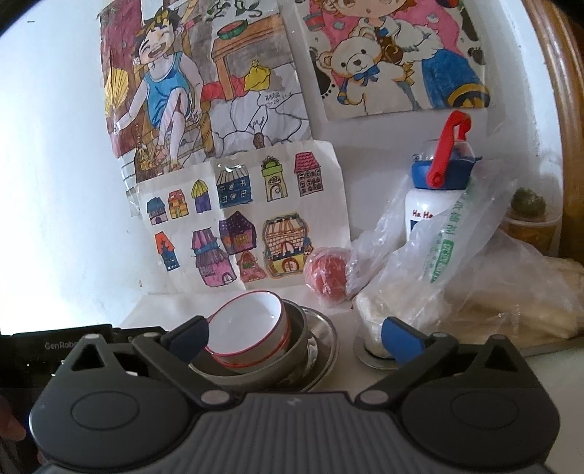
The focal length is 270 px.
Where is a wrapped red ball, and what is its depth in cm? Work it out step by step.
Pixel: (327, 279)
Opposite edges: (324, 300), (328, 247)
Size in the image = sqrt((328 - 324)**2 + (300 - 247)**2) = 53 px
Real size ~ 7.3 cm
Depth = focal length * real size / size in the image = 270 * 7.3 / 53 = 37.2 cm
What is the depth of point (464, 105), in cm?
29.3
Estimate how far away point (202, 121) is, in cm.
38.0
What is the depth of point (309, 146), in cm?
36.3
